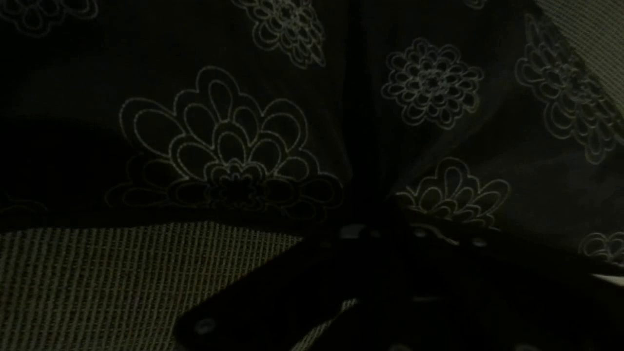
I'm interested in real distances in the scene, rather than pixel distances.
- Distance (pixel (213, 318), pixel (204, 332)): 4 millimetres.
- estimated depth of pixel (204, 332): 83 millimetres.
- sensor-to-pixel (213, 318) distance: 87 millimetres.
